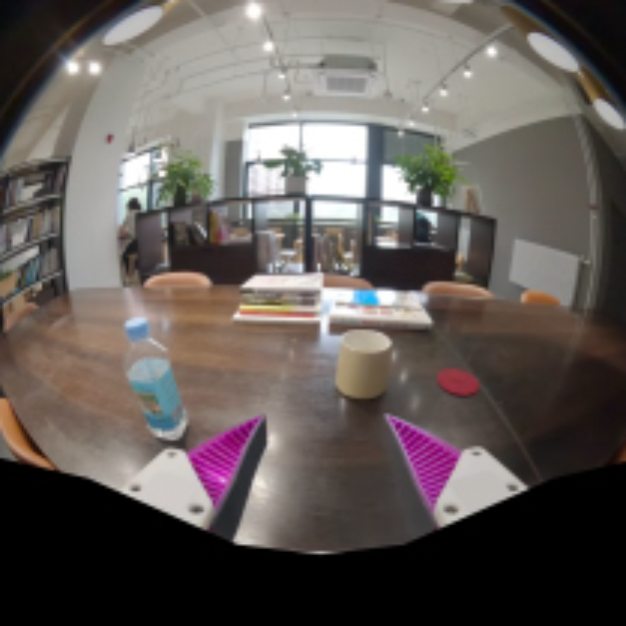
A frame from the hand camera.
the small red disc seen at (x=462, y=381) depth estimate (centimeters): 43.0
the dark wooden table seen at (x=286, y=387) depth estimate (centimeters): 43.6
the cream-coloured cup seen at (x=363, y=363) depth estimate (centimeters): 38.2
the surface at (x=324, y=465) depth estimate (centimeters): 28.1
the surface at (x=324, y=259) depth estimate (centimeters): 184.7
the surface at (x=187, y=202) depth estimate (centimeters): 182.1
